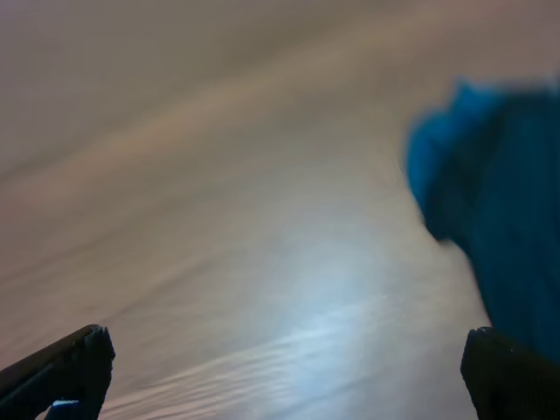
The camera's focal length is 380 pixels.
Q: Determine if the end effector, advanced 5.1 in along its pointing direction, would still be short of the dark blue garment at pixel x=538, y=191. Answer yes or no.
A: yes
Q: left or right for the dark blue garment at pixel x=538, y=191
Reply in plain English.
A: The answer is right.
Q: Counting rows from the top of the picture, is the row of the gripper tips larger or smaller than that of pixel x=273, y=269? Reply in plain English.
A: The row number is larger for the gripper tips.
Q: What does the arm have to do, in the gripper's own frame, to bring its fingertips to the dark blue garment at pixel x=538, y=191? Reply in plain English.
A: Go 10.6 in to the right, 3.2 in down and 12.1 in forward.
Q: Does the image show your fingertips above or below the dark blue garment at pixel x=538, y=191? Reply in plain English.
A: The fingertips appear below the dark blue garment at pixel x=538, y=191 in the image.
